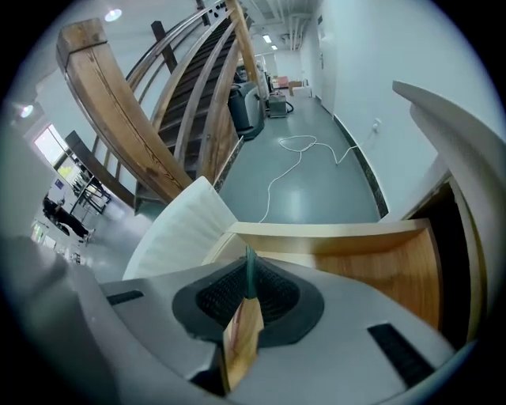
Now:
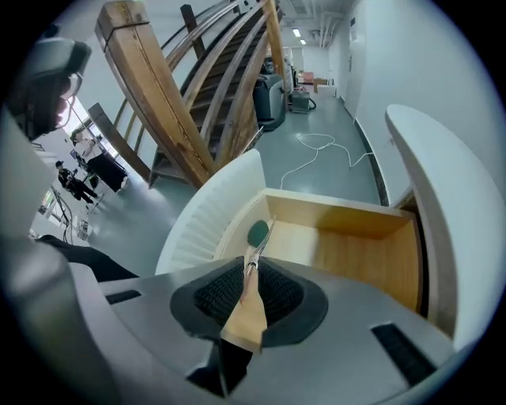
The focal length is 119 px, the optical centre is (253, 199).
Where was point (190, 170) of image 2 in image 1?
[165, 195]
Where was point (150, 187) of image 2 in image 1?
[136, 212]
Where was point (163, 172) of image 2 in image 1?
[146, 196]
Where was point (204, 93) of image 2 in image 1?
[179, 110]
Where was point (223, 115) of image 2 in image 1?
[198, 130]
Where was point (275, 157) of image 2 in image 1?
[259, 165]
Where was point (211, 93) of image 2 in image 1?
[184, 109]
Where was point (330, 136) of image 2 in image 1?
[312, 136]
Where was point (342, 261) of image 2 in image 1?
hidden
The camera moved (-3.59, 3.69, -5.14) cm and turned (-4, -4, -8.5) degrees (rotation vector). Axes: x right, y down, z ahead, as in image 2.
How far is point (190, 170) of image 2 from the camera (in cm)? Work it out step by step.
Match in image 1: (165, 195)
Lens distortion: too large to triangulate
Estimated depth ≈ 54.7 cm
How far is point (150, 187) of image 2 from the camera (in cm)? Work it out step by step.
Match in image 1: (136, 212)
Lens distortion: too large to triangulate
Estimated depth ≈ 134.2 cm
